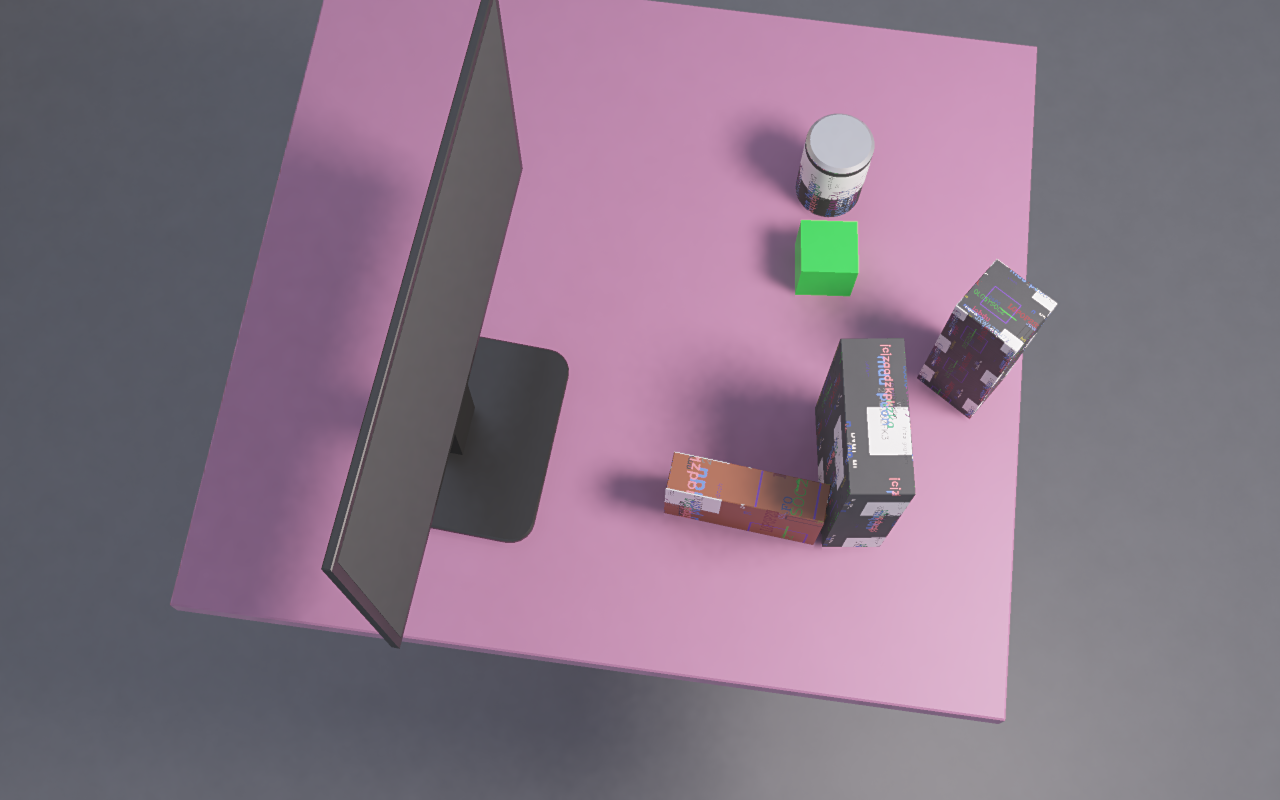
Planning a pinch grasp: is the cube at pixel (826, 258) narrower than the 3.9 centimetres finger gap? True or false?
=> False.
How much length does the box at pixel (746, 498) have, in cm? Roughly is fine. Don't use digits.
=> Sixteen centimetres.
